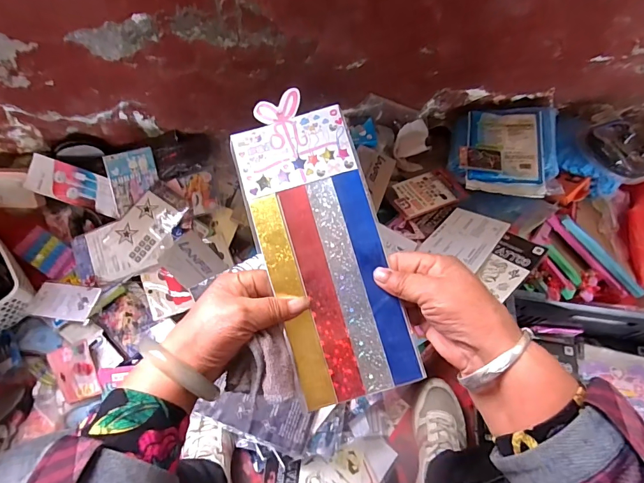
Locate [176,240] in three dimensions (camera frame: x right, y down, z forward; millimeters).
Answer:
(-294, -2, 777)

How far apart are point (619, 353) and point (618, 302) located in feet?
0.34

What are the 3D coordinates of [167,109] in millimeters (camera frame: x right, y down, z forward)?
(-323, -275, 804)

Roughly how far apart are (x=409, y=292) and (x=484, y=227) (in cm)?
51.0

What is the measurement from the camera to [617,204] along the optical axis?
0.89 metres

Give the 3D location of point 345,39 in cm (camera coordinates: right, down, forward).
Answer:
(4.2, -36.7, 70.2)

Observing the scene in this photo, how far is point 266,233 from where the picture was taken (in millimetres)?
336

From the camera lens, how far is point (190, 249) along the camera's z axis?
0.77 meters

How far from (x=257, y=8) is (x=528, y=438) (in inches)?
26.60

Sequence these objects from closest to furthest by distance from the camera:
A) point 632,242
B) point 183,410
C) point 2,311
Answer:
point 183,410 → point 2,311 → point 632,242

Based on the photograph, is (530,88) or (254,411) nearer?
(254,411)

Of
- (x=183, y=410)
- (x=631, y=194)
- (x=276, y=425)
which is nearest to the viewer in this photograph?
(x=183, y=410)

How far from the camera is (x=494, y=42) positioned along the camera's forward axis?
757 millimetres

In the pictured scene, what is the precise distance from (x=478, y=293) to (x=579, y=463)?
119 millimetres

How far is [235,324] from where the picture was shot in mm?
292

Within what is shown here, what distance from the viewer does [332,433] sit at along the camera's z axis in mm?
643

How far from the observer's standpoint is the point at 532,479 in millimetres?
262

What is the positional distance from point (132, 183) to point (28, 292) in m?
0.29

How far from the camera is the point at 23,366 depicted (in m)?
0.72

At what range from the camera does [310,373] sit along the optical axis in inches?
12.93

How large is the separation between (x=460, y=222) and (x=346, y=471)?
50.6 centimetres

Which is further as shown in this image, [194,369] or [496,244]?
[496,244]

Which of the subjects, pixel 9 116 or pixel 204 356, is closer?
pixel 204 356
